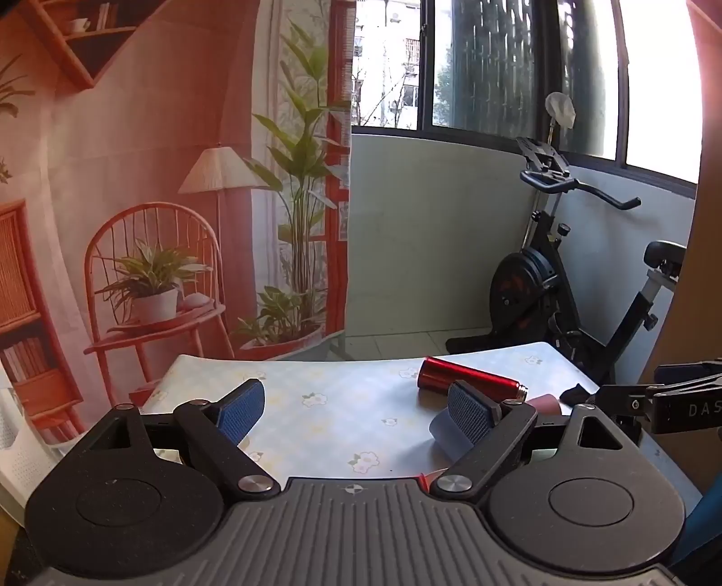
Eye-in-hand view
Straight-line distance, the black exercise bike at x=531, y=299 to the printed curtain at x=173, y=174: 1.326 metres.
